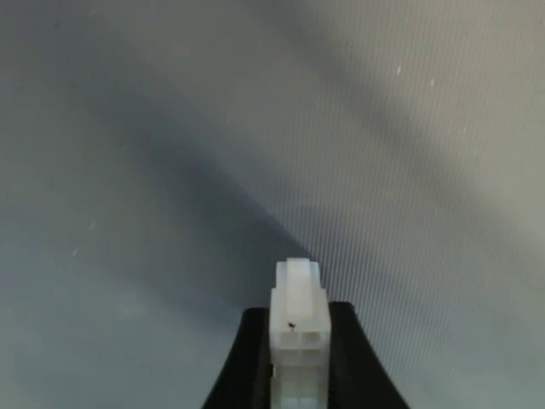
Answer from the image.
[INFO] farthest of the white terminal at pixel [299, 336] and the point at [404, 304]: point at [404, 304]
[INFO] camera range to the point at [186, 55] (centimeters): 10
[INFO] depth of the point at [92, 129] (centimeters): 11
[INFO] dist the point at [479, 63] to the white terminal at pixel [299, 336] (centimeters): 6
